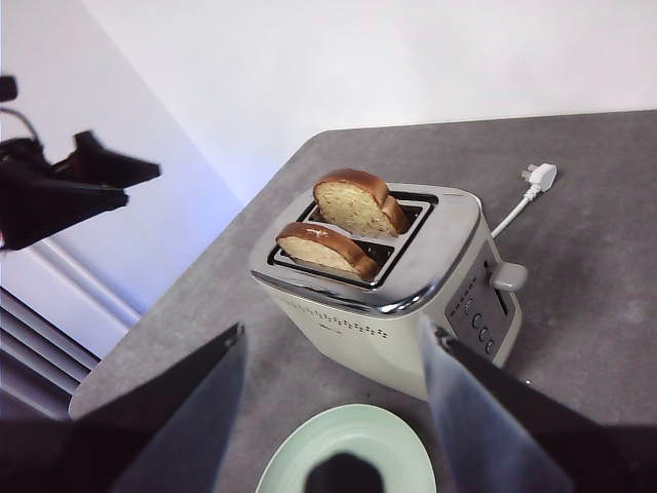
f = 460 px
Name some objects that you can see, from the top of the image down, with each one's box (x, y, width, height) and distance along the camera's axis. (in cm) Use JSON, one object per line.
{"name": "white power plug", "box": [492, 163, 65, 75], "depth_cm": 62.1}
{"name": "bread slice", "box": [313, 168, 96, 69], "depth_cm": 46.3}
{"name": "silver toaster", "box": [249, 183, 278, 217], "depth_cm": 37.5}
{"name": "bread slice", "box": [276, 222, 103, 57], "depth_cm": 40.9}
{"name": "light green plate", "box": [257, 404, 179, 89], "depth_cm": 49.5}

